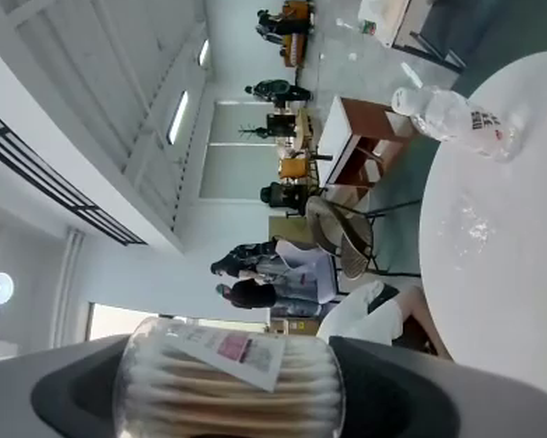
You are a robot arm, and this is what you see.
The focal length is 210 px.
The spot at 55,269 has a depth from the camera of two hundred ninety-four centimetres.
The spot at 169,291 has a depth from the camera of three hundred sixty-one centimetres.
The spot at 354,238 has a depth from the camera of one hundred fourteen centimetres.
The spot at 315,182 has a depth from the camera of four hundred twenty-three centimetres.
